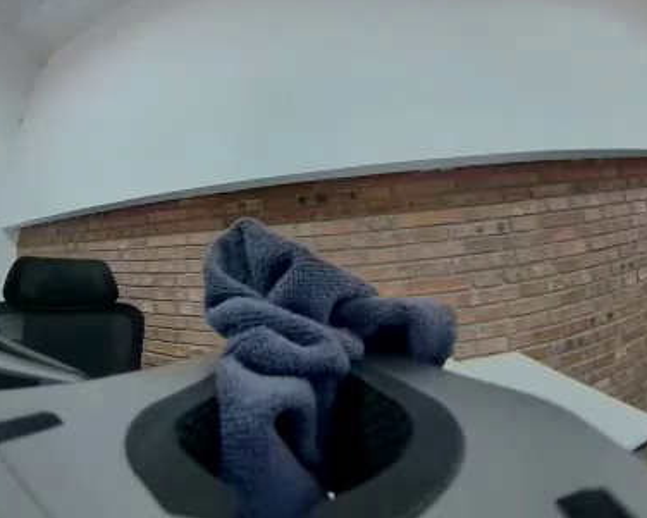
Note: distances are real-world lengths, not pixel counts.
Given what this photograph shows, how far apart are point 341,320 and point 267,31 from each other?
51.96 inches

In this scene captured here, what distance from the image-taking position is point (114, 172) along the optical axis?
95.1 centimetres

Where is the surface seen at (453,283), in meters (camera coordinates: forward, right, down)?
(0.881, 0.453, 0.093)

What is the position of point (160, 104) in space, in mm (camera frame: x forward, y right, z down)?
(930, -752, -697)

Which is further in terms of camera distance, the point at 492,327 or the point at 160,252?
the point at 160,252

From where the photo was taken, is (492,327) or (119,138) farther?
(119,138)

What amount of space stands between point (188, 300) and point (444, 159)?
111.8 cm

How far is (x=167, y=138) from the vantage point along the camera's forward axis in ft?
2.991

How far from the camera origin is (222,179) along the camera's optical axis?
34.19 inches

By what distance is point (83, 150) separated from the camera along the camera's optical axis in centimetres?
99.7

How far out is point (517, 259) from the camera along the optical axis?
0.850 m

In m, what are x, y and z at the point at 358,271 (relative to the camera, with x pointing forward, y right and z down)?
(0.932, 0.125, 0.044)

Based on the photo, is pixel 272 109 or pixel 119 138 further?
pixel 119 138

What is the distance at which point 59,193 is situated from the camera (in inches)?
40.03

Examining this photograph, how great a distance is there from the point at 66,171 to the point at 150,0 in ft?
4.488

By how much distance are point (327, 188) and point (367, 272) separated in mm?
347

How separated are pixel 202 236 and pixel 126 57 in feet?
4.162

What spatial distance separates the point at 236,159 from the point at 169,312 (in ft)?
2.365

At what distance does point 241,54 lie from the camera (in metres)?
0.887

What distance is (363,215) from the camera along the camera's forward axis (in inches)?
37.02

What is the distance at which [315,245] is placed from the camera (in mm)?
959
